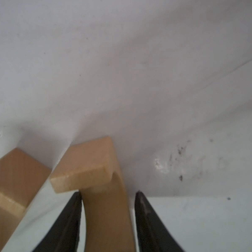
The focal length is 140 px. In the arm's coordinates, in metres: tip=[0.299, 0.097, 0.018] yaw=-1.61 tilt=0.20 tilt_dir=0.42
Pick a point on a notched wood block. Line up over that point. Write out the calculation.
Notched wood block: at (85, 168)
Spot straight below the gripper: (106, 190)
Error right in the image ≈ -0.007 m
Error up in the image ≈ 0.036 m
Image right, in the arm's axes = (cos(yaw), sin(yaw)) = (cos(-1.61), sin(-1.61)) = (-0.039, -0.999)
Image up, in the arm's axes = (-sin(yaw), cos(yaw)) = (0.999, -0.039)
Move = error right * image right + error up * image up = -0.007 * (-0.039, -0.999) + 0.036 * (0.999, -0.039) = (0.036, 0.006) m
Goal = tip + move = (0.299, 0.097) + (0.036, 0.006) = (0.335, 0.103) m
Length of the move = sqrt(0.036^2 + 0.006^2) = 0.036 m
Lined up to begin with (within 0.02 m)? 0.036 >= 0.02, so no
